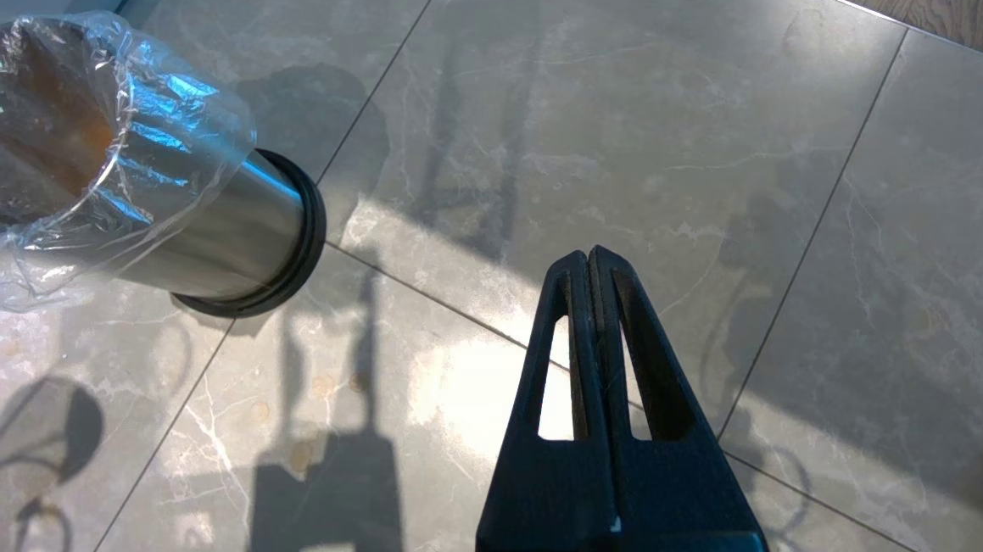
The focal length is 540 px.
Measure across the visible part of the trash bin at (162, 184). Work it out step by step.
True span ≈ 23.5 cm
Endpoints: (162, 44), (162, 287)
Span in pixels = 287 − 44 = 243 px
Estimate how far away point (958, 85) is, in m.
0.66
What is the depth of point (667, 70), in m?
0.70
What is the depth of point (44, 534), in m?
0.65
